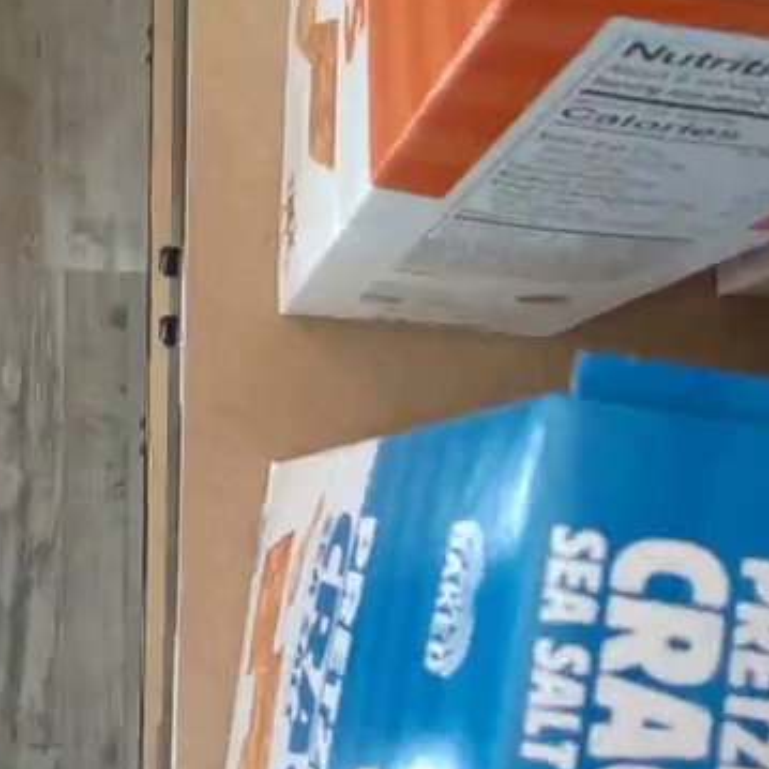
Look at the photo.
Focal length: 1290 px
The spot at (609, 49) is 19.3 centimeters above the work surface.
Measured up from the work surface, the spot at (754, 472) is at 21.3 centimeters.
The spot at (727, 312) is 0.0 centimeters above the work surface.
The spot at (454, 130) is 16.1 centimeters above the work surface.
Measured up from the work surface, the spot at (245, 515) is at 0.0 centimeters.
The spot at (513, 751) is 21.0 centimeters above the work surface.
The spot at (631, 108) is 17.7 centimeters above the work surface.
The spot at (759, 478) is 21.3 centimeters above the work surface.
